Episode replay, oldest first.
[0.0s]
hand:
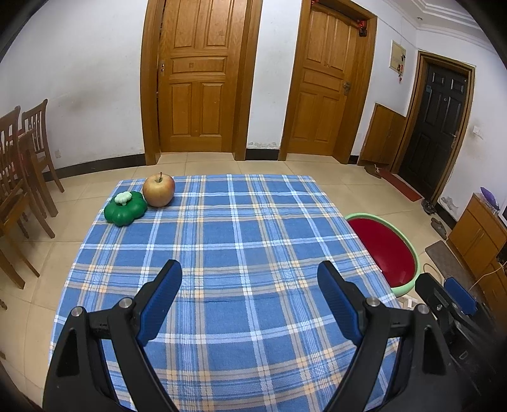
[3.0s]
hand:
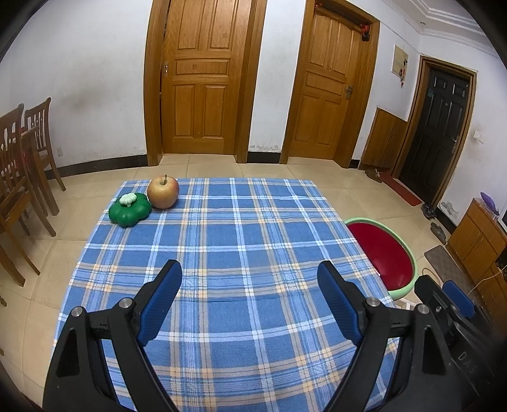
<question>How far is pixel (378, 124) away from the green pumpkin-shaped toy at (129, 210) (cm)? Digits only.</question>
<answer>263.4</answer>
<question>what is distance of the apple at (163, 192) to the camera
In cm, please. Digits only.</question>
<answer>35.4</answer>
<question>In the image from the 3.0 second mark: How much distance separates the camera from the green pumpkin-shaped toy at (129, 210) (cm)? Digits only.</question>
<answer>32.9</answer>
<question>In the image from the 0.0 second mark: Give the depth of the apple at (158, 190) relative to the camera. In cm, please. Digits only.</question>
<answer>34.2</answer>
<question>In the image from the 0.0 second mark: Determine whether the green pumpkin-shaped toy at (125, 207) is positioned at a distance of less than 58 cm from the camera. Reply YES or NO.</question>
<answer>YES</answer>
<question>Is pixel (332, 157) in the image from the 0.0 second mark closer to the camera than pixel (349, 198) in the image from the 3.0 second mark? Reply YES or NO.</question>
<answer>NO</answer>
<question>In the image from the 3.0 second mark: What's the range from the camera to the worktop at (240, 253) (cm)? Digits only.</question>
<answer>31.7</answer>
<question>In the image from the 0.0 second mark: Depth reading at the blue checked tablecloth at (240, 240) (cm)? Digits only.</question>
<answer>32.7</answer>
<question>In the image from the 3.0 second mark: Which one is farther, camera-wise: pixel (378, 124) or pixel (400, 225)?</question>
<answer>pixel (378, 124)</answer>
